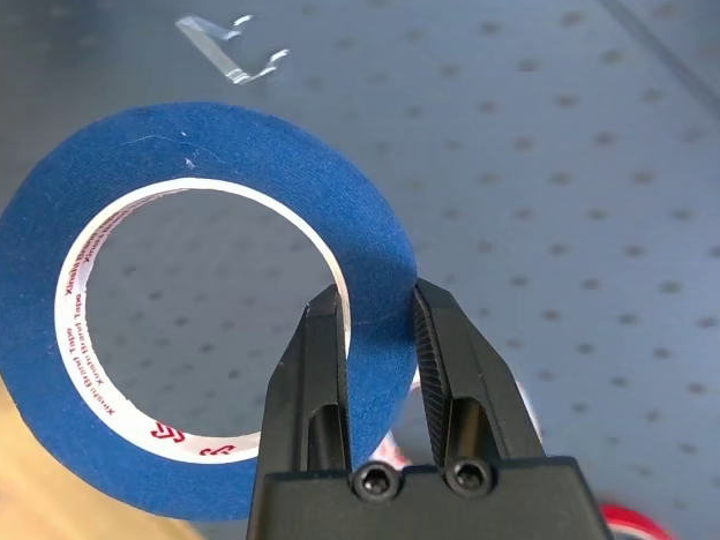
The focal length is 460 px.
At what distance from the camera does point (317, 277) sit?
0.956 feet

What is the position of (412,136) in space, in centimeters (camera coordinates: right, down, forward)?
(2.9, -7.4, 25.2)

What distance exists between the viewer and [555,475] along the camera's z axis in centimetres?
6.6

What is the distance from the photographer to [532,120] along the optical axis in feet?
0.776

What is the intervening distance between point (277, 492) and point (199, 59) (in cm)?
26.8

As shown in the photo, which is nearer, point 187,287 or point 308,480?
point 308,480

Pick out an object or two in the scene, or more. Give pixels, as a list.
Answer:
- white inner core (196, 184)

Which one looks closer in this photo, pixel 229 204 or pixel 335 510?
pixel 335 510

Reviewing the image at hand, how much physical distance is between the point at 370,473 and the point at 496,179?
0.213 metres

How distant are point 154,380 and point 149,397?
0.060 feet

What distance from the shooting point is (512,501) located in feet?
0.207

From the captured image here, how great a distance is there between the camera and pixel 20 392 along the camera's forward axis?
0.125m

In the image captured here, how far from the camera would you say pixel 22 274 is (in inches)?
4.63

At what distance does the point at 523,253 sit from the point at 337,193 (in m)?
0.172

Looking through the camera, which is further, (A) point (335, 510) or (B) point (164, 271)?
(B) point (164, 271)

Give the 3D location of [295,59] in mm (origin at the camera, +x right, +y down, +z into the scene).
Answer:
(-36, -118, 254)

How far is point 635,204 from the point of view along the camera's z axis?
0.781 feet

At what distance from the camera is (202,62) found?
0.870 feet
